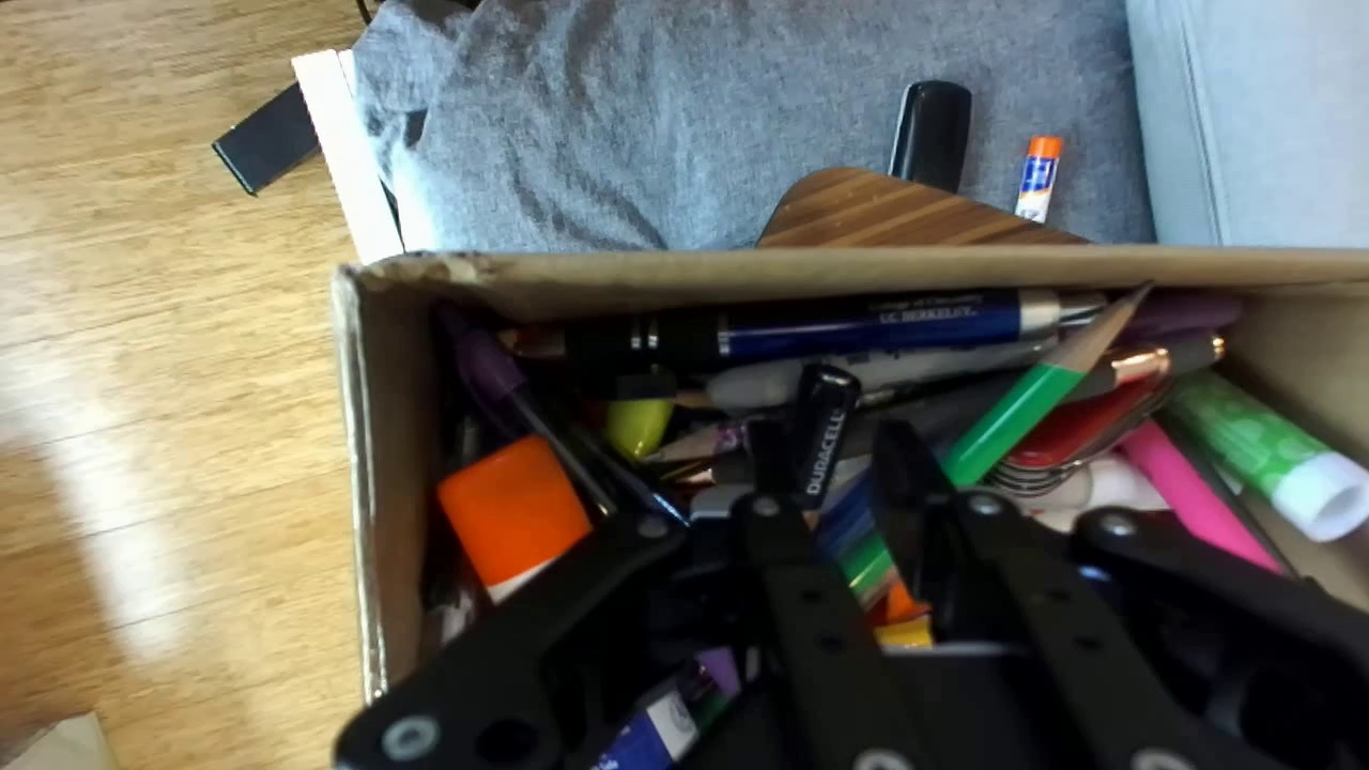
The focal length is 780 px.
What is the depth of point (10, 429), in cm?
104.8
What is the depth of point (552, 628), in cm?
9.7
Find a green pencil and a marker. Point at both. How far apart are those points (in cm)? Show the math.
Green pencil: pixel (1052, 378), depth ≈ 17.3 cm
Marker: pixel (934, 319), depth ≈ 17.4 cm
Gap across the image ≈ 2.9 cm
Depth gap = 17.4 - 17.3 = 0.1 cm
Distance = √(gap across the image² + depth gap²) = √(2.9² + 0.1²) = 2.9 cm
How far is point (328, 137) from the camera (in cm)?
75.8
